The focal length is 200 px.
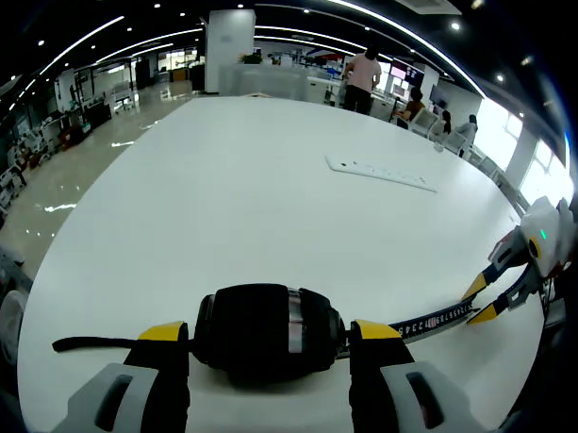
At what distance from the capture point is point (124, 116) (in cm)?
285.9

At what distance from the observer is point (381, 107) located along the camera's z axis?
2.71 m

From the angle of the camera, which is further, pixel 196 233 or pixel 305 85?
pixel 305 85

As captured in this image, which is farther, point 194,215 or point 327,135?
point 327,135

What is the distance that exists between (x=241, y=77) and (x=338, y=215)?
857mm

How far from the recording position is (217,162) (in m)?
0.31

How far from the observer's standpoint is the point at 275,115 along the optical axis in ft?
1.80

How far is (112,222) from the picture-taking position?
19.0 cm

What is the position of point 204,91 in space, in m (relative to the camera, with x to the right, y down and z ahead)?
(-2.187, -3.384, 4.223)

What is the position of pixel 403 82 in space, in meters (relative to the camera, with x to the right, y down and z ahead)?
(2.111, -2.456, 2.597)

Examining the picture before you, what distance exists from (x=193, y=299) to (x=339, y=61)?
6.25 m

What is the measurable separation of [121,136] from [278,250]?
3.57 meters

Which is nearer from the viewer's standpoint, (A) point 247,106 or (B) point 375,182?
(B) point 375,182

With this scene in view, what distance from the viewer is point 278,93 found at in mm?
822

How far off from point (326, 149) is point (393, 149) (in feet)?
0.89

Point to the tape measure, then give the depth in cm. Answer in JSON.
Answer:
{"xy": [268, 325], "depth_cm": 7.2}

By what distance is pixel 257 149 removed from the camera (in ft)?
1.19

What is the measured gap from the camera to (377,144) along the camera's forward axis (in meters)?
0.52
